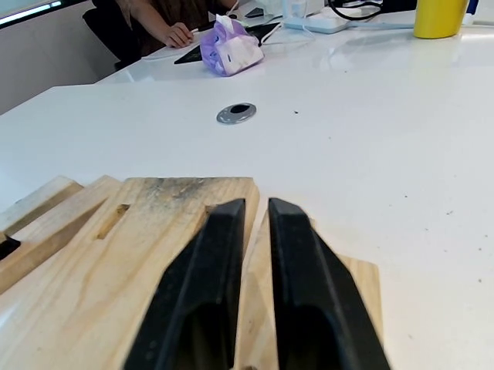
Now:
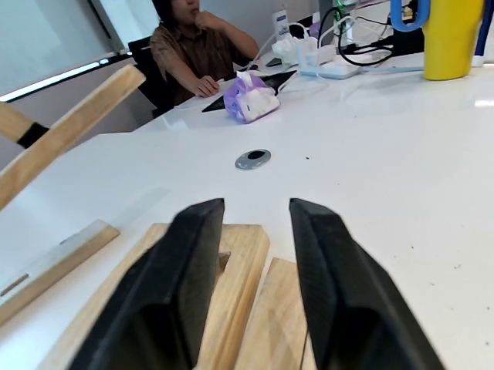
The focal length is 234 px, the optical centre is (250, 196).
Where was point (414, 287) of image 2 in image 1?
[409, 235]
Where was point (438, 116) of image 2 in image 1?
[428, 73]
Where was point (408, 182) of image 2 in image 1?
[400, 136]
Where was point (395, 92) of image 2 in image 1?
[384, 49]
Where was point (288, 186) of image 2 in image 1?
[275, 141]
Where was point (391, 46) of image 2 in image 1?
[380, 2]
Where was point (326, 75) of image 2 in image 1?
[312, 29]
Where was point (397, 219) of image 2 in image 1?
[390, 171]
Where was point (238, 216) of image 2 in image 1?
[223, 172]
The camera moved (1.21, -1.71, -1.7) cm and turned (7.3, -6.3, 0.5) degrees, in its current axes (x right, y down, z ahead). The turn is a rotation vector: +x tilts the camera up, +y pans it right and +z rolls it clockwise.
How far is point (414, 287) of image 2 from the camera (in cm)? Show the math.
Match in image 1: (409, 235)
Lens distortion: small
Without the rotation = (409, 235) rotated by (-7.3, 6.3, -0.5) degrees = (456, 270)
Parallax in x = 456 - 414 = 42 px
Pixels from centre = 456 - 250 = 206 px
Depth = (focal length * move right - pixels from centre * move ahead) / parallax = (234 * 1.21 - 206 * (-1.7)) / 42 = (283.14 - (-350.2)) / 42 = 633.34 / 42 = 15.1 cm
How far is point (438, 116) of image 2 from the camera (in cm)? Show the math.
Match in image 1: (428, 73)
Lens distortion: small
Without the rotation = (428, 73) rotated by (-7.3, 6.3, -0.5) degrees = (459, 98)
Parallax in x = 459 - 438 = 21 px
Pixels from centre = 459 - 250 = 209 px
Depth = (focal length * move right - pixels from centre * move ahead) / parallax = (234 * 1.21 - 209 * (-1.7)) / 21 = (283.14 - (-355.3)) / 21 = 638.44 / 21 = 30.4 cm
